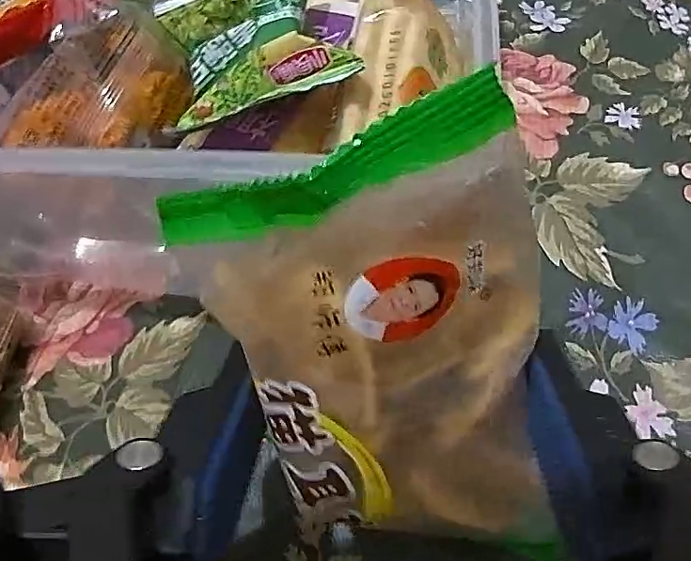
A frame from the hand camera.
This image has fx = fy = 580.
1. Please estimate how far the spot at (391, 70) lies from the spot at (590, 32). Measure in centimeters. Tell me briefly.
About 11.5 centimeters, straight-line.
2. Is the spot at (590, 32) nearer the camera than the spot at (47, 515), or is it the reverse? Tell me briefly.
the spot at (47, 515)
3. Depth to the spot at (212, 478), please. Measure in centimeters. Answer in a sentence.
The depth is 7.9 centimeters.
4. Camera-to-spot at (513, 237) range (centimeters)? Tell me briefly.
Around 8.9 centimeters.
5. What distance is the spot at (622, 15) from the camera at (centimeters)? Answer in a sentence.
The camera is 21.5 centimeters from the spot at (622, 15).
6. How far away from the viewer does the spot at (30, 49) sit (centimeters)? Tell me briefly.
About 17.4 centimeters from the camera.
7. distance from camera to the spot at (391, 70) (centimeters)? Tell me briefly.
Roughly 15.4 centimeters from the viewpoint.
